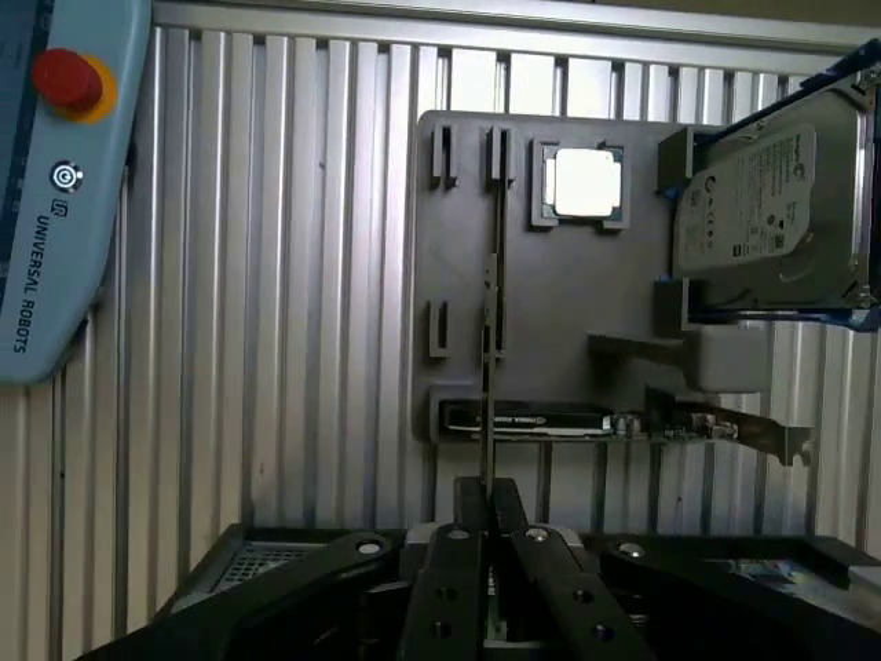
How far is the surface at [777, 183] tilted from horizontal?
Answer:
roughly 87°
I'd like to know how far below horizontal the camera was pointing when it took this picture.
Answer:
roughly 85°
